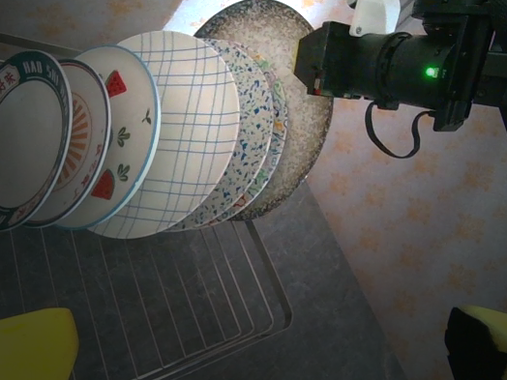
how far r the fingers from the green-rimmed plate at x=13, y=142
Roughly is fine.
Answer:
41cm
